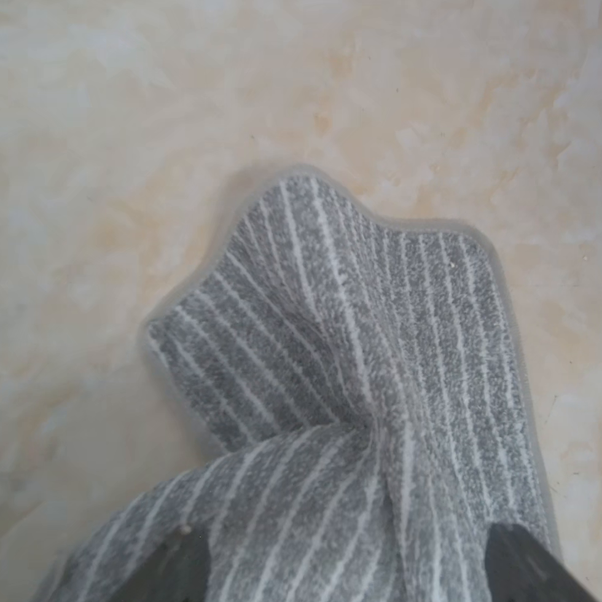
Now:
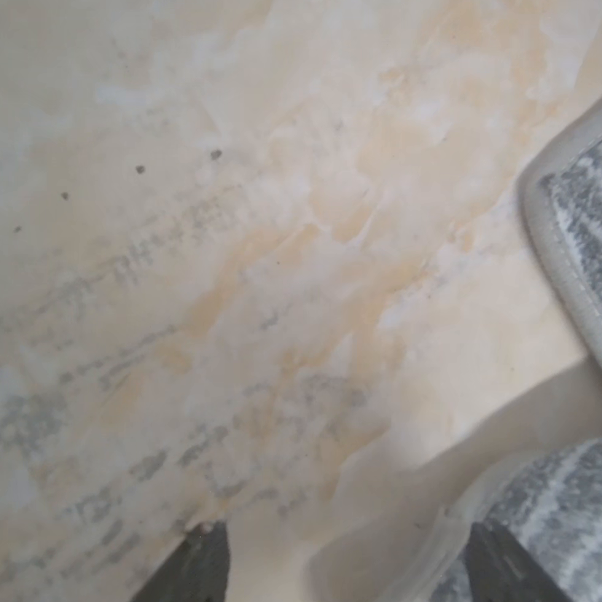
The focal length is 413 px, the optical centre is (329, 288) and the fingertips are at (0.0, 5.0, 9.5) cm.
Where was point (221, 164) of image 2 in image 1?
out of view
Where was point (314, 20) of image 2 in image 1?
[10, 246]
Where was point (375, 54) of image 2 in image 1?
[49, 261]
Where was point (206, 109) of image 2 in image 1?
out of view
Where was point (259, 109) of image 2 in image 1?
out of view
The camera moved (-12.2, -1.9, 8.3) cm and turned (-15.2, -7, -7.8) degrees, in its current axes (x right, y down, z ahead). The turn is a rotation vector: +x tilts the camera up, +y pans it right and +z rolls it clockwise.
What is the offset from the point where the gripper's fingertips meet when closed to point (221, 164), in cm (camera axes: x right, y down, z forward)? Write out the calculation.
Same point in image 1: out of view, so can't triangulate
Depth: about 12.2 cm
Right of the camera: about -3.2 cm
Down from the camera: about -3.4 cm
From the fingertips = (right, down, depth) - fingertips = (-3.2, -3.4, 12.2) - (0.0, 5.0, 9.5) = (-3.2, -8.4, 2.7) cm
If I closed now, would that point be between the fingertips? no
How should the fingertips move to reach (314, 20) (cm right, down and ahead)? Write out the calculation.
Same point in image 1: (10, 246)
Lens distortion: small
With the camera's turn undone = (10, 246) rotated by (15.2, 7, 7.8) degrees = (80, 98)
Parallax in x = 80 - 314 = -234 px
Pixels from centre = 80 - 329 = -249 px
Depth = (focal length * move right - pixels from centre * move ahead) / parallax = (413 * (-12.2) - (-249) * 8.3) / (-234) = (-5038.6 - (-2066.7)) / (-234) = -2971.9 / (-234) = 12.7 cm
Right of the camera: about -0.4 cm
Down from the camera: about -7.7 cm
From the fingertips = (right, down, depth) - fingertips = (-0.4, -7.7, 12.7) - (0.0, 5.0, 9.5) = (-0.4, -12.7, 3.2) cm
If I closed now, would that point be between the fingertips? no
